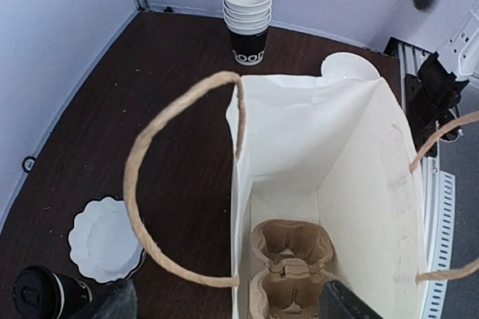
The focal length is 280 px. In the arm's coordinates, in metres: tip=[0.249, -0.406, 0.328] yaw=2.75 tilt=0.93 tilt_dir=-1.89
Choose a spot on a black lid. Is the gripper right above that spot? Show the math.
Black lid: at (35, 291)
Going straight down, the gripper lands at: (248, 294)
Error right in the picture ≈ -0.269 m
Error up in the picture ≈ -0.025 m
Picture right, in the arm's axes = (cos(yaw), sin(yaw)) = (cos(2.75), sin(2.75)) = (-0.924, 0.382)
Picture up, in the arm's axes = (-sin(yaw), cos(yaw)) = (-0.382, -0.924)
Move = error right × picture right + error up × picture up = -0.269 × (-0.924, 0.382) + (-0.025) × (-0.382, -0.924) = (0.258, -0.080) m
New position = tip + move = (0.249, -0.406) + (0.258, -0.080) = (0.507, -0.486) m
Distance to move = √(0.258² + (-0.080)²) = 0.270 m
Lined up (within 0.02 m)? 0.270 ≥ 0.02, so no
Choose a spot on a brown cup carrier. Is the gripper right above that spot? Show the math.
Brown cup carrier: at (293, 248)
Going straight down, the gripper lands at: (248, 294)
Error right in the picture ≈ 0.067 m
Error up in the picture ≈ 0.063 m
Picture right, in the arm's axes = (cos(yaw), sin(yaw)) = (cos(2.75), sin(2.75)) = (-0.924, 0.382)
Picture up, in the arm's axes = (-sin(yaw), cos(yaw)) = (-0.382, -0.924)
Move = error right × picture right + error up × picture up = 0.067 × (-0.924, 0.382) + 0.063 × (-0.382, -0.924) = (-0.086, -0.033) m
New position = tip + move = (0.249, -0.406) + (-0.086, -0.033) = (0.163, -0.439) m
Distance to move = √((-0.086)² + (-0.033)²) = 0.092 m
Lined up (within 0.02 m)? 0.092 ≥ 0.02, so no
